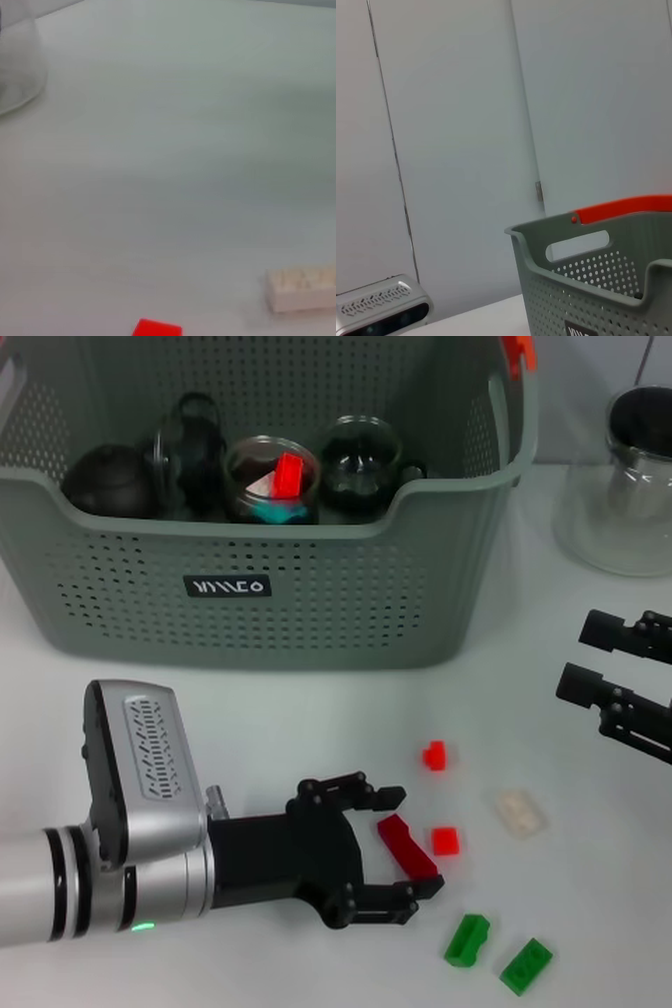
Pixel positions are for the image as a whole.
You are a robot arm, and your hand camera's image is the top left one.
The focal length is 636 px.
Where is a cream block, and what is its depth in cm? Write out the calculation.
Location: (308, 291)
Edges: (307, 267), (310, 310)
Size in pixels = sqrt((310 - 307)^2 + (310 - 267)^2) = 43 px
Actual size: about 1.7 cm
Depth = focal length * actual size / size in pixels = 636 * 1.7 / 43 = 25.1 cm
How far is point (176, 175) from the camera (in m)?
0.358
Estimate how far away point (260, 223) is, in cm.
31.4
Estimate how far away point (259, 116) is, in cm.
43.9
